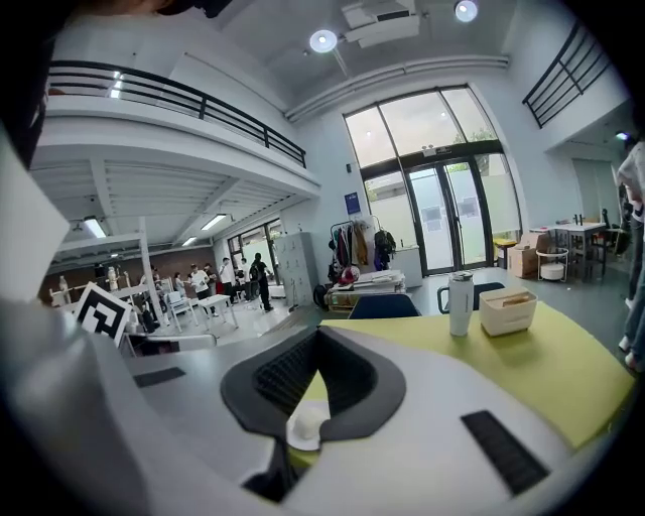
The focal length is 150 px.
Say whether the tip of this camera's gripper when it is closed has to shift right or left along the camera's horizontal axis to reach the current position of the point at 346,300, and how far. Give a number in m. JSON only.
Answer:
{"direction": "right", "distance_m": 0.410}

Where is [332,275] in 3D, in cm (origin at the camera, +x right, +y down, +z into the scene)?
(24.3, 45.1, 321.0)

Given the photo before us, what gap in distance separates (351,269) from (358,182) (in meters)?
1.97

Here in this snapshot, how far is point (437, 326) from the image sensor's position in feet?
1.73

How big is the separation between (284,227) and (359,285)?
110.38 inches

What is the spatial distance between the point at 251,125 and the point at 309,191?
68.83 inches

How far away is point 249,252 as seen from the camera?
528.5cm

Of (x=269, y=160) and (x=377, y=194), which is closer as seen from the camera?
(x=269, y=160)

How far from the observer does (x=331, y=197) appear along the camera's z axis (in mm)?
3471

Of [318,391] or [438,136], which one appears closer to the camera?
[318,391]

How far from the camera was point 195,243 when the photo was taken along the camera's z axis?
4.98 m

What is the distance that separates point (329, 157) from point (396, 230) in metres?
2.35

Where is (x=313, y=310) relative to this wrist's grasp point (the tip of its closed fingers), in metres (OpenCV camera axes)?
(-0.123, 1.047, 2.755)

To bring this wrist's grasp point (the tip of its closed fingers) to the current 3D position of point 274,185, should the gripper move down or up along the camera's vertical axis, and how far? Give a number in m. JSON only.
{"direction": "up", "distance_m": 1.270}

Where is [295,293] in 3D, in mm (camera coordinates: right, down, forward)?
(-632, 1004, 3788)

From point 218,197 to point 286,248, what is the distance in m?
1.92

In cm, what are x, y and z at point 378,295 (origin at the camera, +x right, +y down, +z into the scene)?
(33.1, 23.7, 82.6)

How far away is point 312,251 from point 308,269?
51.1 centimetres

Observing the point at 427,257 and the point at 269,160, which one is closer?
the point at 269,160

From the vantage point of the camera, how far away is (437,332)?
0.49 metres

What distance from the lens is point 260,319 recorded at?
3264mm

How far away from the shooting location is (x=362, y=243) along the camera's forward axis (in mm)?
2749

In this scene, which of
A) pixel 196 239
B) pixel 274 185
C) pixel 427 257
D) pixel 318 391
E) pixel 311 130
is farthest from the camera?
pixel 196 239

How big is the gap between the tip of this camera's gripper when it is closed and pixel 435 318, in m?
0.76

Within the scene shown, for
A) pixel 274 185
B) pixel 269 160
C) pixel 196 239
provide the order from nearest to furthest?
pixel 269 160 → pixel 274 185 → pixel 196 239

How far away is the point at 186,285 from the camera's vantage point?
463.1 centimetres

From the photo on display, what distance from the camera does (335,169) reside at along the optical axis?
3332 mm
